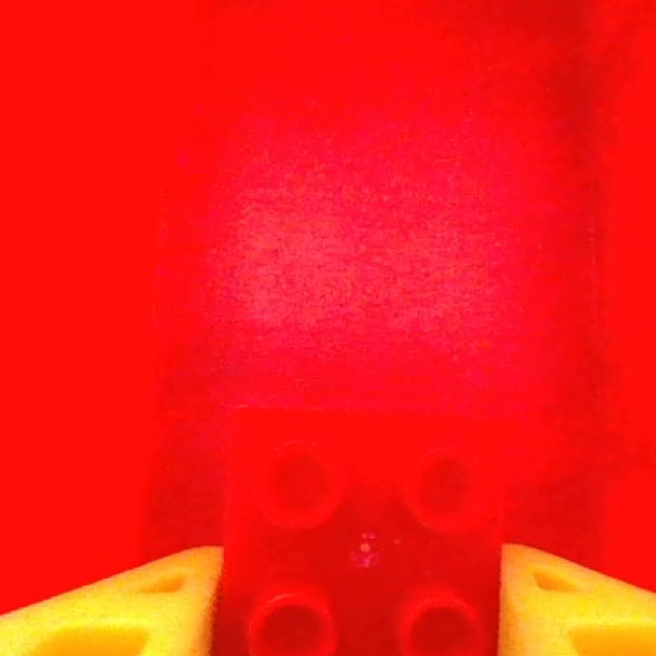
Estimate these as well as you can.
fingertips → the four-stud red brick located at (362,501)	20 millimeters.
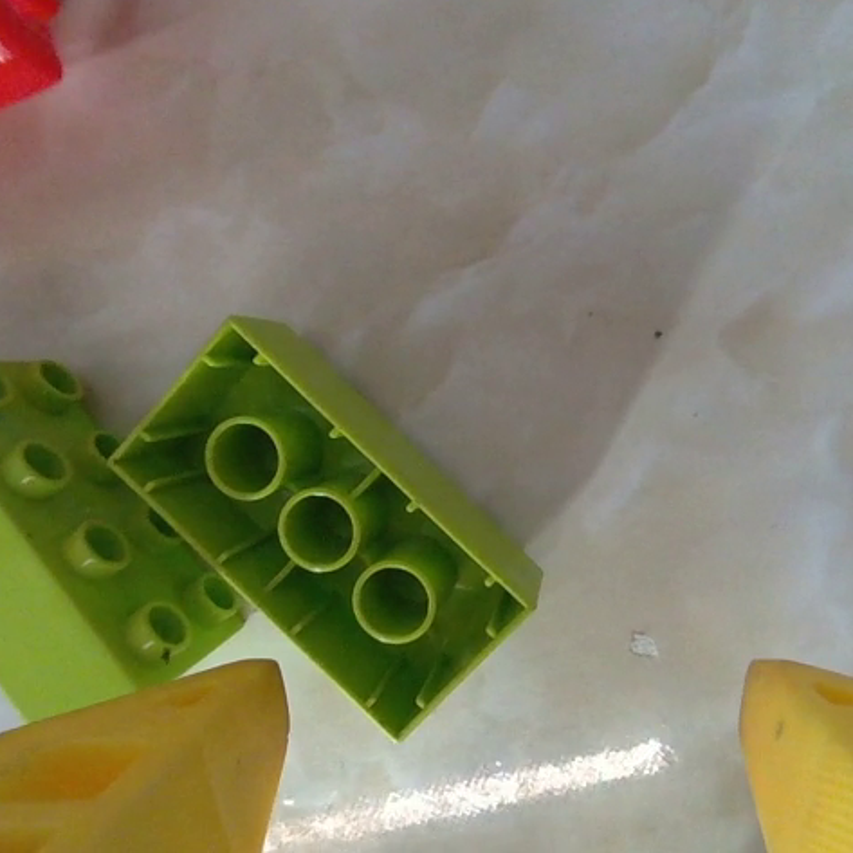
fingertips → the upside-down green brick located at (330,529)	44 millimeters.
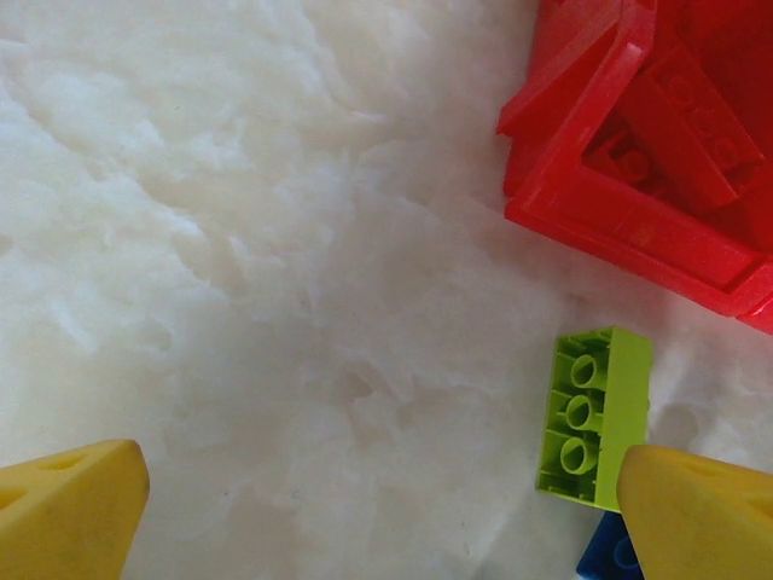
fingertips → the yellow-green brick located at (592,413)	111 millimeters.
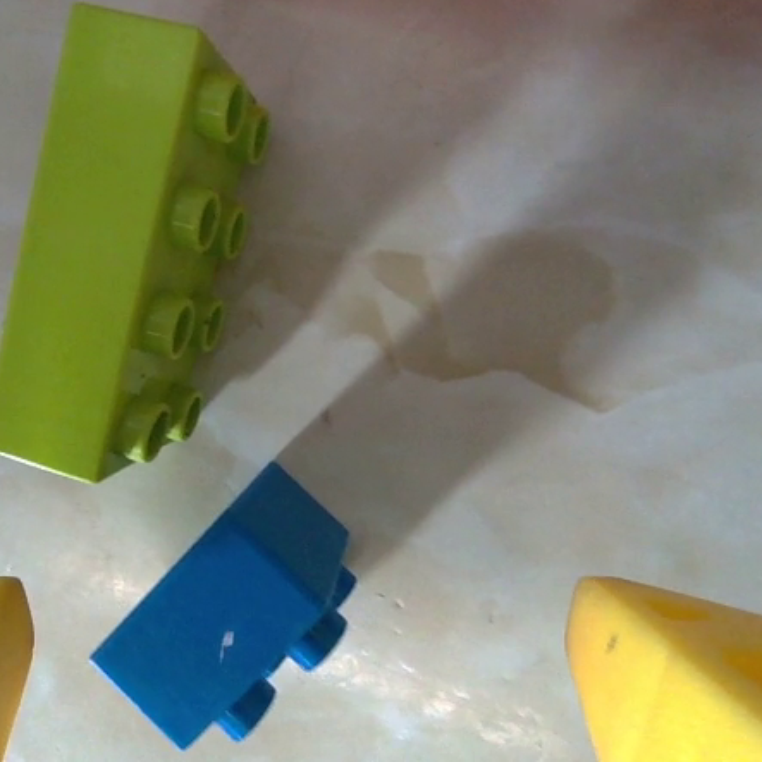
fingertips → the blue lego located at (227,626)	10 millimeters.
